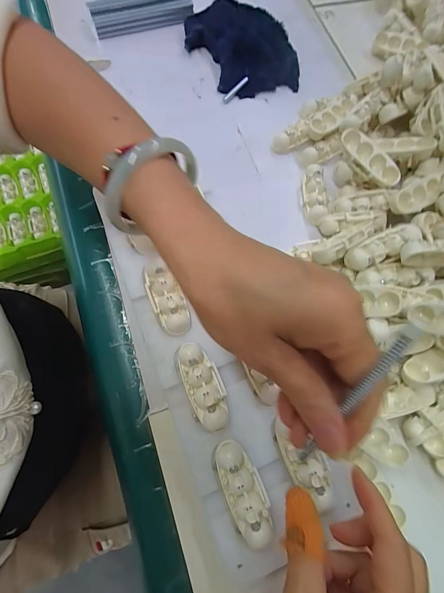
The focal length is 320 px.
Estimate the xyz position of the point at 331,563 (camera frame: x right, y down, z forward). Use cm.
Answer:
(6.4, 15.6, 18.5)

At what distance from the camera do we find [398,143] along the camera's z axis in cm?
30.5

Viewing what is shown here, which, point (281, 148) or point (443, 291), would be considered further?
point (281, 148)

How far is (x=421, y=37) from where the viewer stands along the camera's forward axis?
374 mm

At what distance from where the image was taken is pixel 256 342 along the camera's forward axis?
0.140 meters

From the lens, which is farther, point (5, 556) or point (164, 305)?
point (5, 556)

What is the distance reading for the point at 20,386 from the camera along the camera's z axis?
0.251 m

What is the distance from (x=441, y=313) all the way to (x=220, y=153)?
25.2 cm

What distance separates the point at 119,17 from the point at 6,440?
441 mm

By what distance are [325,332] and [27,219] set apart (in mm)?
530

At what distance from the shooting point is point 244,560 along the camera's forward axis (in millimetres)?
203

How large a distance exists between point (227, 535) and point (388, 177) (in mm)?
317

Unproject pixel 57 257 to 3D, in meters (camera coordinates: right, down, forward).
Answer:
(-0.265, -0.062, 0.514)

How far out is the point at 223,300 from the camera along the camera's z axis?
0.447 feet

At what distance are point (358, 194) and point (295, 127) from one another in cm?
10.1

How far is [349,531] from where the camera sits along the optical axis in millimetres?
190

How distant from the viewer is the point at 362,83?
34.6cm

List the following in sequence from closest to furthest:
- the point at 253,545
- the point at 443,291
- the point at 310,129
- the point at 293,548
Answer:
the point at 293,548 < the point at 253,545 < the point at 443,291 < the point at 310,129

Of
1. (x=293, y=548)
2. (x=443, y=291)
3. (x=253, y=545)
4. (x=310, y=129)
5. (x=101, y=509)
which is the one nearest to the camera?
(x=293, y=548)

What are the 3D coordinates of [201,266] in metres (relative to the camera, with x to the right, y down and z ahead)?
(-0.009, -0.013, 0.141)

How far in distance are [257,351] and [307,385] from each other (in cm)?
2.8

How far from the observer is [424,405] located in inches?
9.37
